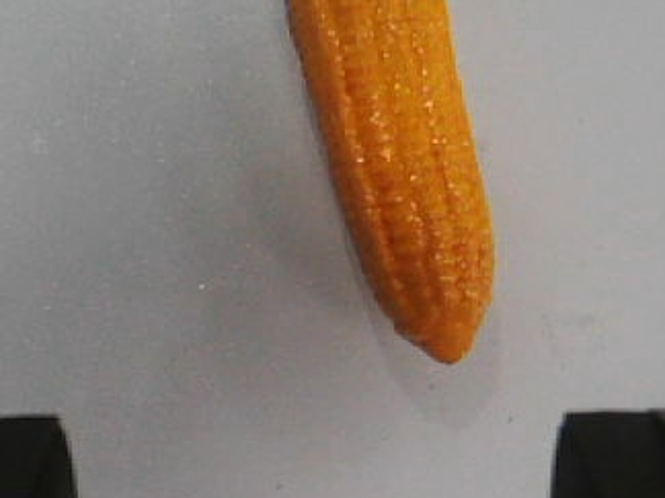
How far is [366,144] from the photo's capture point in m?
0.278

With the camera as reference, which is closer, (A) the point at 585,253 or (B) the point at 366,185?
(B) the point at 366,185

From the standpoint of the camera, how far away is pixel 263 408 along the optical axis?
0.302m

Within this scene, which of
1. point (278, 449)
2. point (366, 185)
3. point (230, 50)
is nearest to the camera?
point (366, 185)

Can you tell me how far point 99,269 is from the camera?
1.005ft

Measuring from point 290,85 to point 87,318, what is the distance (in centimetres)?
9.7

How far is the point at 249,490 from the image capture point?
0.976ft

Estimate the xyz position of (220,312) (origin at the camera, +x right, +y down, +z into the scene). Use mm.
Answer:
(-34, 19, 306)

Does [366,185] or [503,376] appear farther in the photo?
[503,376]

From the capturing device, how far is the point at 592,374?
30.8 cm

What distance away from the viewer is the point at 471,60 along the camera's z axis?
1.062ft

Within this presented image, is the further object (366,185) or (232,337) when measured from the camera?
(232,337)

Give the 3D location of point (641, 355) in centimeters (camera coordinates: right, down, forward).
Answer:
(9.2, 3.2, 31.0)

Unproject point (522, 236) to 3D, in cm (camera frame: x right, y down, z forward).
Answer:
(5.8, -0.4, 31.4)

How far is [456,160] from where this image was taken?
280mm

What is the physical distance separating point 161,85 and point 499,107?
0.108m

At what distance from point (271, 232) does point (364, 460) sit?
0.241 feet

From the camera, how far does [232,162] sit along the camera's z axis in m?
0.314

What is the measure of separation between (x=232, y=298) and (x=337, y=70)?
0.077 m

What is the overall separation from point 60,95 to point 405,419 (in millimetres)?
147

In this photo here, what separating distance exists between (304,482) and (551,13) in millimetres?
167

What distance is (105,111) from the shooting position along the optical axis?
1.034ft

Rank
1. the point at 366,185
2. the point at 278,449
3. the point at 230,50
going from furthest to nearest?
the point at 230,50
the point at 278,449
the point at 366,185
